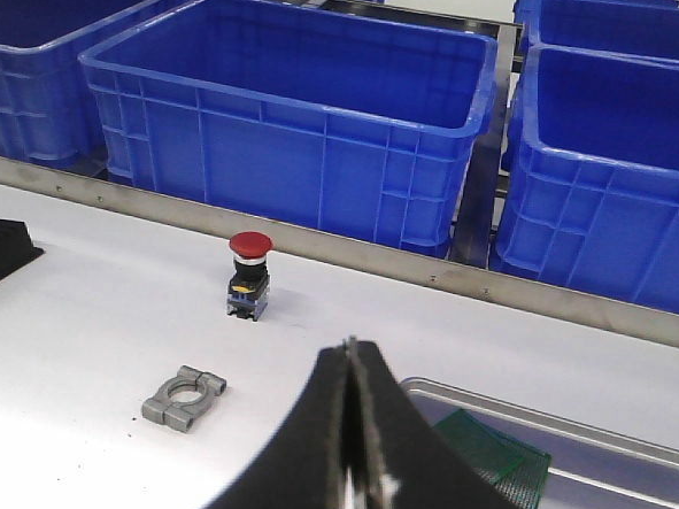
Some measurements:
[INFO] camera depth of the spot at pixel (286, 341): 51.1cm.
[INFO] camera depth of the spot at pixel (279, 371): 47.8cm.
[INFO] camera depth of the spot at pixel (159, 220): 67.1cm.
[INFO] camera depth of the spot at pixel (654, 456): 44.0cm.
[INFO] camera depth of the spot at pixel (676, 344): 57.4cm.
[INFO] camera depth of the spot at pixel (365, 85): 82.9cm.
